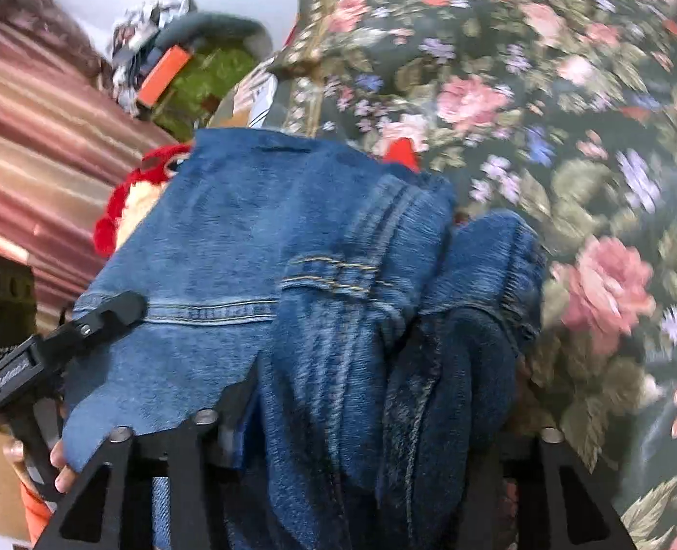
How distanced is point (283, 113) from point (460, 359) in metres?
0.272

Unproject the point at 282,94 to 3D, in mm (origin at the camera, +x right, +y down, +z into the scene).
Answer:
(-54, -179, 254)

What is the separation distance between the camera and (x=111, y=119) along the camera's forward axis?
40.28 inches

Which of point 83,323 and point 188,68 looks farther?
point 188,68

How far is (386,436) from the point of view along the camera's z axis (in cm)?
7.2

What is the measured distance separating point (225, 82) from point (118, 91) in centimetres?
68.4

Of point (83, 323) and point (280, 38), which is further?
point (280, 38)

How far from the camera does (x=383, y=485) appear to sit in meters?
0.066

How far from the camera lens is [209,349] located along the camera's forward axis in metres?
0.113

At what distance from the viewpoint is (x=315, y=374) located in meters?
0.080

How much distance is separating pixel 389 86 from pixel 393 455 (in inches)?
9.94

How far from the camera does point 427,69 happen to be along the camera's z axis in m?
0.193

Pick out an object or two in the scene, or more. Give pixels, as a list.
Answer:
- striped curtain [19, 126]
- black mount [9, 369]
- jeans [257, 267]
- dark green floral cover [587, 160]

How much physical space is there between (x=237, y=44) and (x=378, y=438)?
1583mm

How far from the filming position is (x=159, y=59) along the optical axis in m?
0.783

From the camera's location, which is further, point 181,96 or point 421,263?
point 181,96

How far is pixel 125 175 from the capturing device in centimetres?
118.7

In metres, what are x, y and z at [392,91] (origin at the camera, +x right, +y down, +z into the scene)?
(0.045, -0.153, 0.214)
